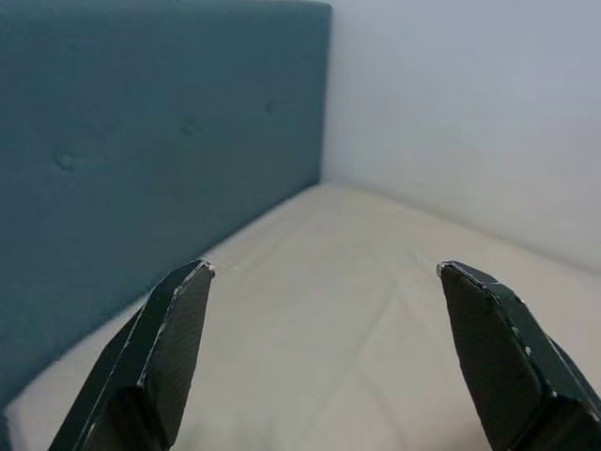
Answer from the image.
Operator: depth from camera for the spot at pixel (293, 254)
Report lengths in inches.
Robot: 31 in
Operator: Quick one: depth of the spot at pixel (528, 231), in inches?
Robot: 32 in
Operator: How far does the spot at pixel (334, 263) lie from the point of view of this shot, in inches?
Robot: 30 in
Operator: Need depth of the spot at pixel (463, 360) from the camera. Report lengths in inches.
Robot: 4 in
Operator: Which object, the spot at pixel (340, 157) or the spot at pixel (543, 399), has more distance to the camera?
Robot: the spot at pixel (340, 157)
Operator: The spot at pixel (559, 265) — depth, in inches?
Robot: 32 in
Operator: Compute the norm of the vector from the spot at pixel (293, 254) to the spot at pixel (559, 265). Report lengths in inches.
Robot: 22 in
